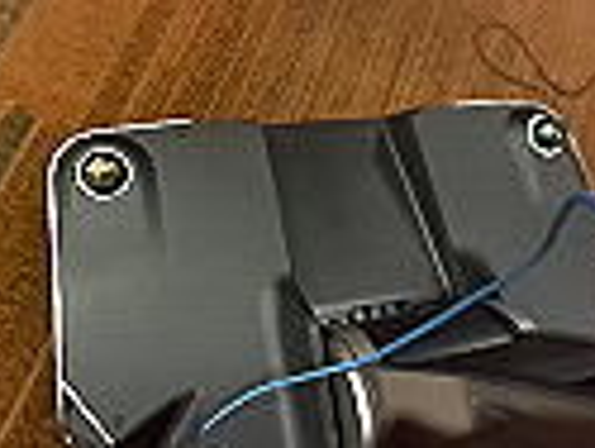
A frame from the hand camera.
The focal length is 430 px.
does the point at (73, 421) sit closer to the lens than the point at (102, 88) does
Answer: Yes.
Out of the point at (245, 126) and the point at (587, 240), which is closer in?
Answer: point at (245, 126)
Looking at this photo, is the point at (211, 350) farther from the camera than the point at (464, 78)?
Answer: No.
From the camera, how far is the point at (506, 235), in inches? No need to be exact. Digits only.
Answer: 21
